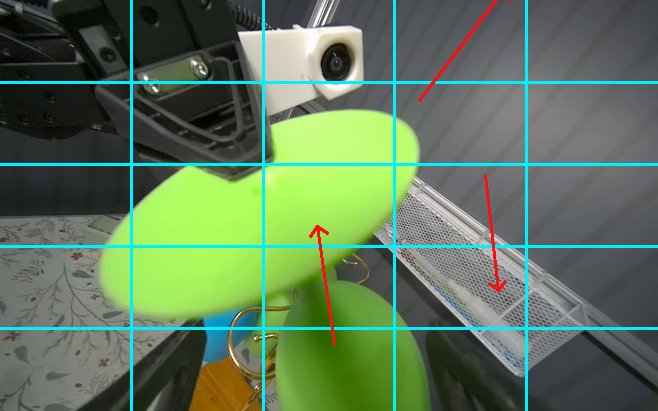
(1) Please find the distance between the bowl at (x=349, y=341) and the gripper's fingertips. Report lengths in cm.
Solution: 1.4 centimeters
